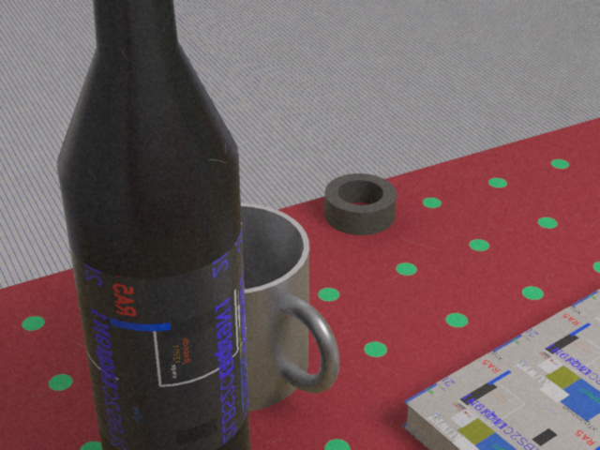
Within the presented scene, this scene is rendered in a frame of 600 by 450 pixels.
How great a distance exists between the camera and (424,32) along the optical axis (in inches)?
118.84

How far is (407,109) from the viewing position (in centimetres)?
263.1

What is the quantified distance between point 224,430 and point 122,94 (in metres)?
0.18

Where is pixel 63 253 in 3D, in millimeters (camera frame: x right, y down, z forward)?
(-492, 59, 2118)

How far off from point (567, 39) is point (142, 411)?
2.73 m

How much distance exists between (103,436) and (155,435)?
0.126 feet

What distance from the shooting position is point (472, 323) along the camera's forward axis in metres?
0.63

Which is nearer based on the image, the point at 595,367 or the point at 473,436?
the point at 473,436

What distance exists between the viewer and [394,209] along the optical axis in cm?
70.8

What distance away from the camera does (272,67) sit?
2825 millimetres

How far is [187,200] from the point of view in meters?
0.40

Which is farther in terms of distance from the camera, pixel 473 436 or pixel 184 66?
pixel 473 436

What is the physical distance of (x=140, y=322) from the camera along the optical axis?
432 mm

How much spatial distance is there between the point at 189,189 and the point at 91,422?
210 millimetres

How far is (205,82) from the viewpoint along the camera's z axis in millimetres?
2750

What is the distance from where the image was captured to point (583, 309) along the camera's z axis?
60.7 cm

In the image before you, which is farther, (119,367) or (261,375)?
(261,375)

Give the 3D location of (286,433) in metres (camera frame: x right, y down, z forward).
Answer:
(-0.007, 0.113, 0.551)

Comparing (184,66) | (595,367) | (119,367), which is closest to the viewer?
(184,66)

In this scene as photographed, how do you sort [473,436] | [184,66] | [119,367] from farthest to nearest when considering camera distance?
[473,436]
[119,367]
[184,66]

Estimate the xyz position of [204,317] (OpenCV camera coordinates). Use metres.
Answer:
(-0.041, 0.040, 0.440)

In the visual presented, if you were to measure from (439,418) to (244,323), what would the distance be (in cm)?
12.7

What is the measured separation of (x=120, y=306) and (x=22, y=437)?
162mm
